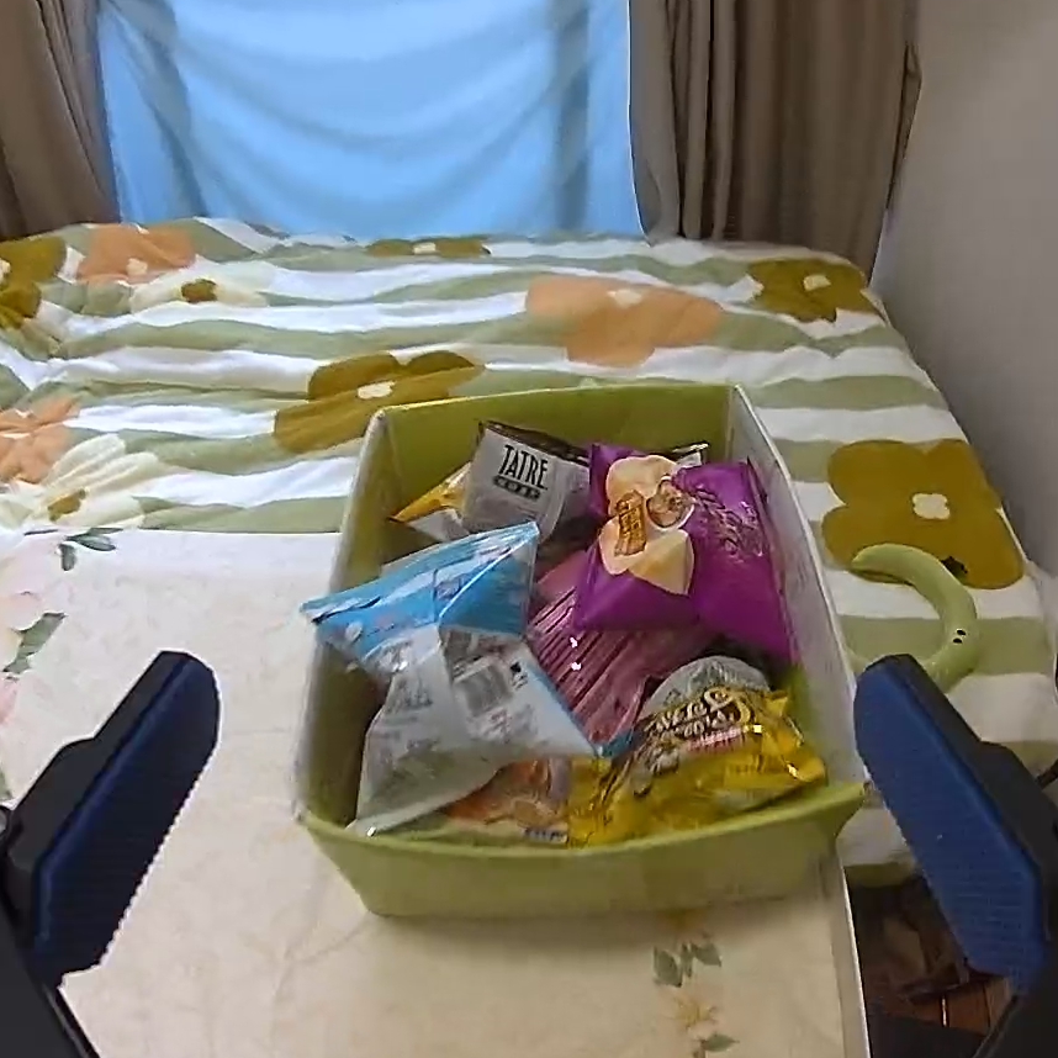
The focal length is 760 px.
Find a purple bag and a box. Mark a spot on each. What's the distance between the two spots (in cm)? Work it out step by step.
Purple bag: at (682, 550), depth ≈ 37.7 cm
Box: at (771, 850), depth ≈ 29.3 cm
Offset in the image plane ≈ 13.2 cm
Depth offset = 37.7 - 29.3 = 8.4 cm
Distance = sqrt(offset in the image plane^2 + depth offset^2) = sqrt(13.2^2 + 8.4^2) = 15.6 cm
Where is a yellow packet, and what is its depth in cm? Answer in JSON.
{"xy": [715, 745], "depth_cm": 29.9}
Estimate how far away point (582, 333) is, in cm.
112.6
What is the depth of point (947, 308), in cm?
118.3
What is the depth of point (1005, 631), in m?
0.680
